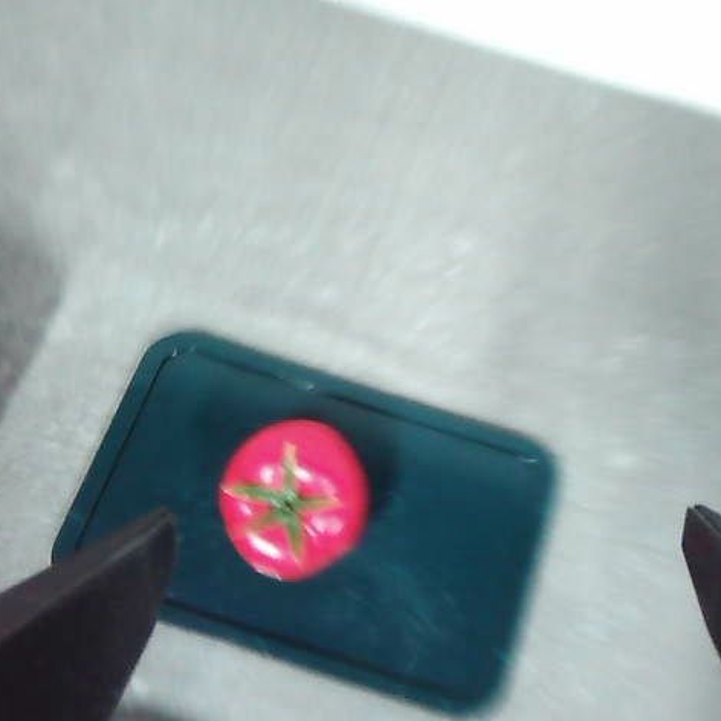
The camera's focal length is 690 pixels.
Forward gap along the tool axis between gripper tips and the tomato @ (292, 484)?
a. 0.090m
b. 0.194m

b

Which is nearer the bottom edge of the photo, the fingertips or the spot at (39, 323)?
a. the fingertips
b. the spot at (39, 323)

a

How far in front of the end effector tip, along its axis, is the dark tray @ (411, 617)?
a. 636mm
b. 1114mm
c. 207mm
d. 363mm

c

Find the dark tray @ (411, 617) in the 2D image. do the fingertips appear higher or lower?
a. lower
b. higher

b

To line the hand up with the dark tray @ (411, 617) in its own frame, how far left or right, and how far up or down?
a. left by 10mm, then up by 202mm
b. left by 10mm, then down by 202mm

b

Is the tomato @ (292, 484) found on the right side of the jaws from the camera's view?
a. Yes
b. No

b

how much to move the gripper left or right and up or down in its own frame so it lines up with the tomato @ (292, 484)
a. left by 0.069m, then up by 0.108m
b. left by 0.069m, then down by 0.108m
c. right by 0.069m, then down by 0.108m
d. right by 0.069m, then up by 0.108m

b

